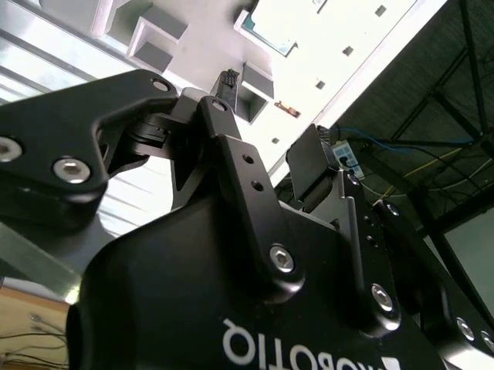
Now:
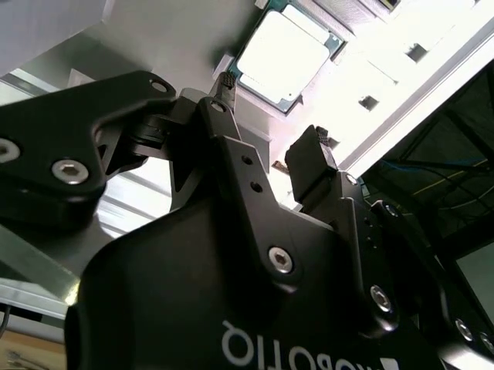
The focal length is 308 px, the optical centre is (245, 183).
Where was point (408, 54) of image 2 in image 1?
[374, 10]
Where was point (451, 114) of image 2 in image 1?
[438, 97]
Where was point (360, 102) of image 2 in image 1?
[342, 51]
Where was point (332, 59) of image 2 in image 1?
[318, 13]
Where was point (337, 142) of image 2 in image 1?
[325, 84]
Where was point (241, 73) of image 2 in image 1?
[254, 23]
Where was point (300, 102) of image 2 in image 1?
[296, 46]
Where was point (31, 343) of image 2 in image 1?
[52, 307]
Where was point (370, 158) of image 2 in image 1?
[351, 97]
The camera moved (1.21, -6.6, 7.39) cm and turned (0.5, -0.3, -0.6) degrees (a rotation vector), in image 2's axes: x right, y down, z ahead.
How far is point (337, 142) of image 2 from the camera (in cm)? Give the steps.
Same point in image 1: (325, 84)
Lens distortion: small
Corrected for the turn = (325, 84) rotated by (-0.5, 0.3, 0.6) degrees = (328, 88)
Shift in y = 88 - 142 = -54 px
Pixels from centre = 88 - 183 = -95 px
Depth = (focal length × move down - pixels from centre × move ahead) / shift = (308 × (-6.6) - (-95) × 7.39) / (-54) = (-2032.8 - (-702.05)) / (-54) = -1330.75 / (-54) = 24.6 cm
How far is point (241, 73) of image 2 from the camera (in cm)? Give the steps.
Same point in image 1: (254, 23)
Lens distortion: small
Corrected for the turn = (254, 23) rotated by (-0.5, 0.3, 0.6) degrees = (257, 26)
Shift in y = 26 - 73 = -47 px
Pixels from centre = 26 - 183 = -157 px
Depth = (focal length × move down - pixels from centre × move ahead) / shift = (308 × (-6.6) - (-157) × 7.39) / (-47) = (-2032.8 - (-1160.23)) / (-47) = -872.57 / (-47) = 18.6 cm
